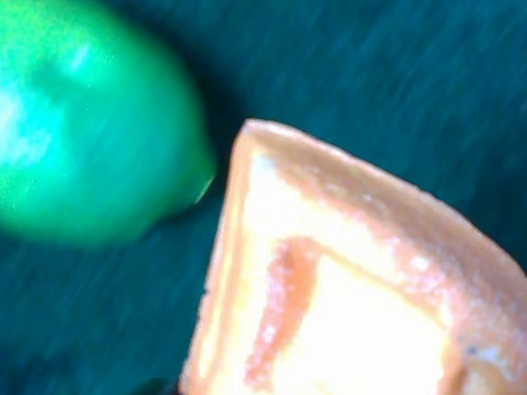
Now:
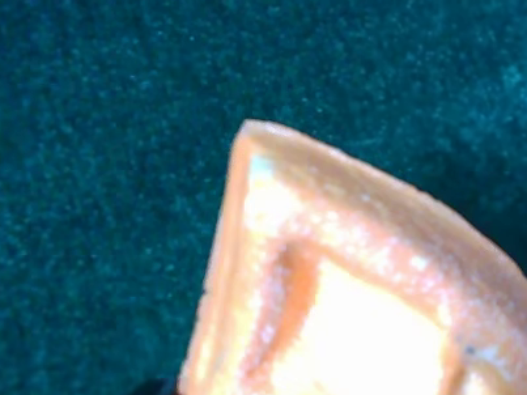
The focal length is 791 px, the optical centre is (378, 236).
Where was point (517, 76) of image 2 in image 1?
out of view
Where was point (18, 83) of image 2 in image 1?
out of view
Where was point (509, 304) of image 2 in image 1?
moved
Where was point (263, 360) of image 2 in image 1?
moved
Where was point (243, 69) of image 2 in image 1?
out of view
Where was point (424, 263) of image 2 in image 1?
moved
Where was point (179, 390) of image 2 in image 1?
on the gripper
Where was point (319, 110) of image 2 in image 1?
out of view
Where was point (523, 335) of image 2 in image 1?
moved
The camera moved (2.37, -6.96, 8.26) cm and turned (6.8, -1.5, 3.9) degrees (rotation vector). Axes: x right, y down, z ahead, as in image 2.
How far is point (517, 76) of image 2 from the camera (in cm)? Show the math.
Same point in image 1: out of view, so can't triangulate
Depth ~ 21.6 cm
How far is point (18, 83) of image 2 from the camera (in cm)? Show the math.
Same point in image 1: out of view, so can't triangulate
Depth ~ 19.0 cm
